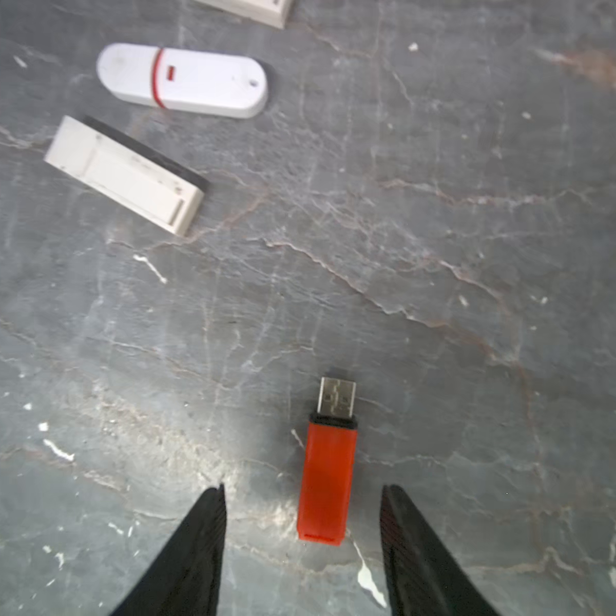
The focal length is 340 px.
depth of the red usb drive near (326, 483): 11.9 cm
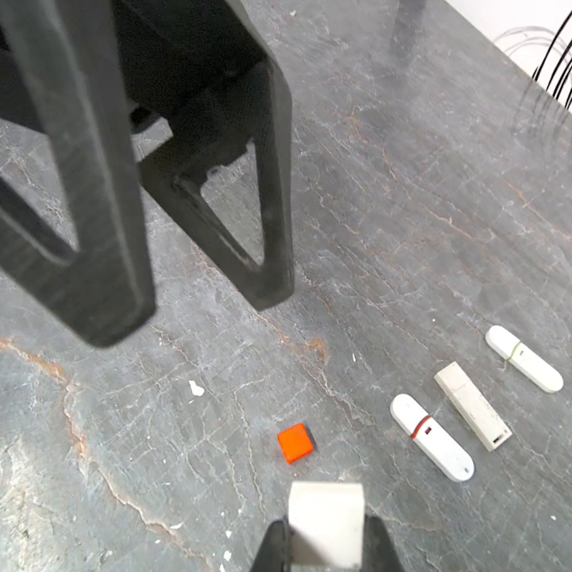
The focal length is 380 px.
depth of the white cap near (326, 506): 8.9 cm
